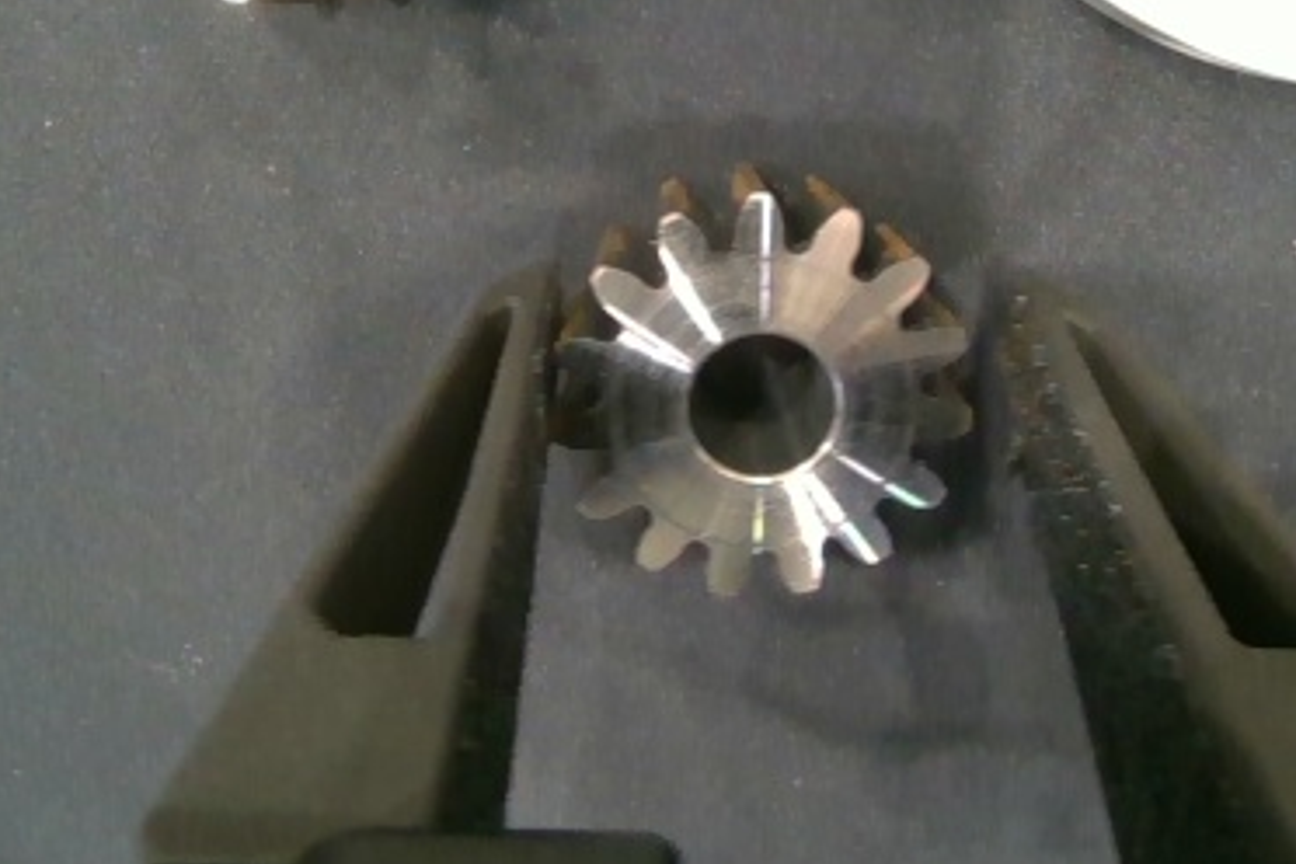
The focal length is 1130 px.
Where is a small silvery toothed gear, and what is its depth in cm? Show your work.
Position in the image: (775, 395)
Opposite edges: (759, 178), (775, 558)
Size in pixels = √((775 − 759)² + (558 − 178)²) = 380 px
True size ≈ 4.0 cm
Distance from the camera = focal length × true size ÷ size in pixels = 1130 × 4.0 ÷ 380 = 11.9 cm
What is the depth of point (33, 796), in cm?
15.2
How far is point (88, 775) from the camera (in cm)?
15.1
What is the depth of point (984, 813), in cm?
15.6
